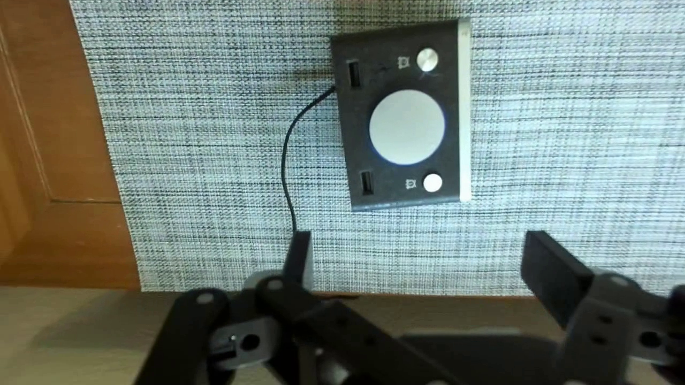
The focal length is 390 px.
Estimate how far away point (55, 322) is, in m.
0.390
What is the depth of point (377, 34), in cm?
19.0
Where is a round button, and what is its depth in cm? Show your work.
Location: (408, 118)
Edges: (379, 154), (433, 100)
Apparent span = √((433 - 379)² + (154 - 100)²) = 76 px
Real span ≈ 3.8 cm
Depth = focal length · real span / apparent span = 390 · 3.8 / 76 = 19.5 cm
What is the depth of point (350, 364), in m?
0.080
